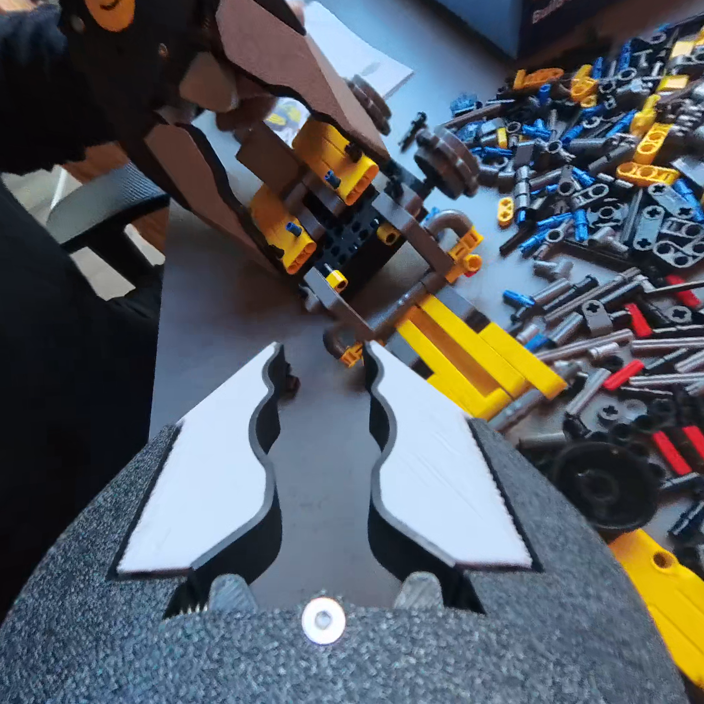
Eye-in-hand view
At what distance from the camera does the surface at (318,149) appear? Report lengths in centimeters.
21.7
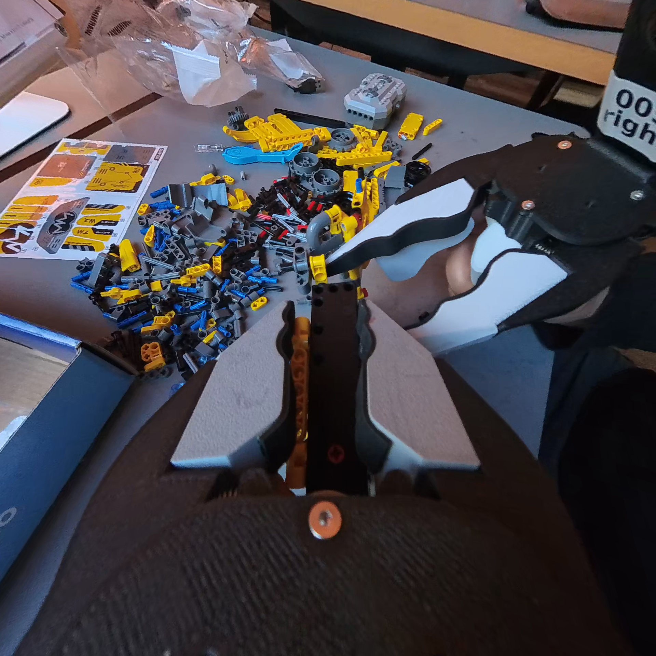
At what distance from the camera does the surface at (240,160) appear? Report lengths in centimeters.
33.5
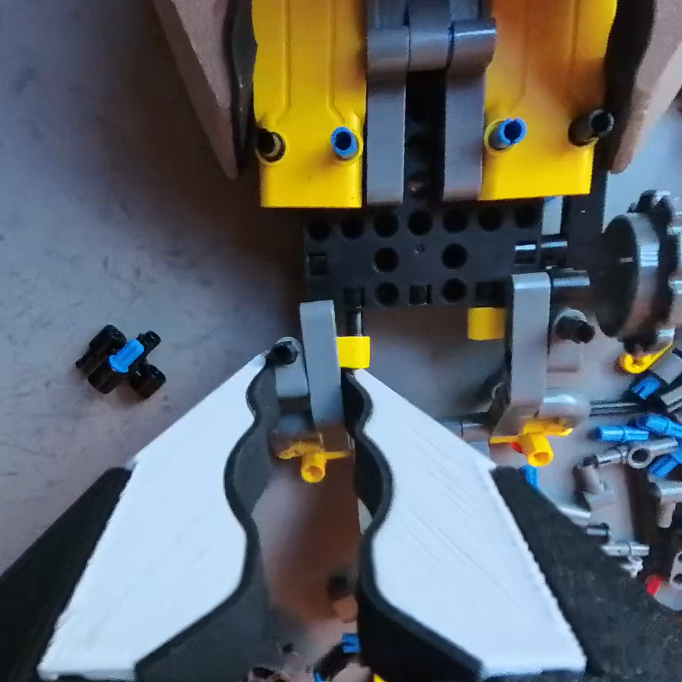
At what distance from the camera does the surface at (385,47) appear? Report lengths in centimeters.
11.1
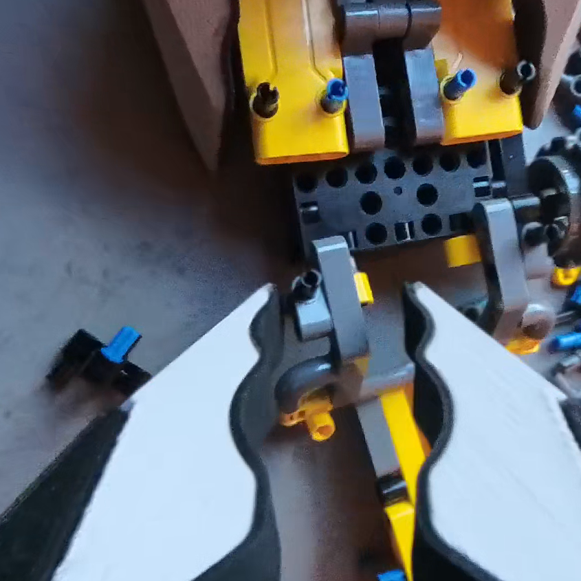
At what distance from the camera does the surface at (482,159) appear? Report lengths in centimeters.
15.6
